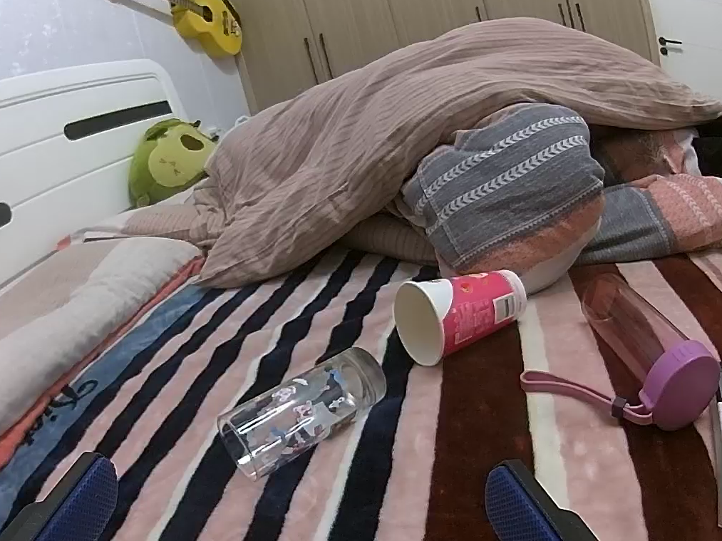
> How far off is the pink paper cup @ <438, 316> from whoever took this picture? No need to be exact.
36cm.
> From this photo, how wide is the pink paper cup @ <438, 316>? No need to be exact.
6cm.
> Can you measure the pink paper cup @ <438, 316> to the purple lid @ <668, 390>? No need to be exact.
21cm.
